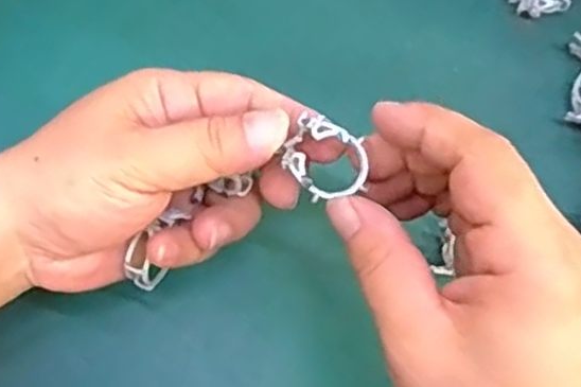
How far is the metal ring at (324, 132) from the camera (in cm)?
24.8
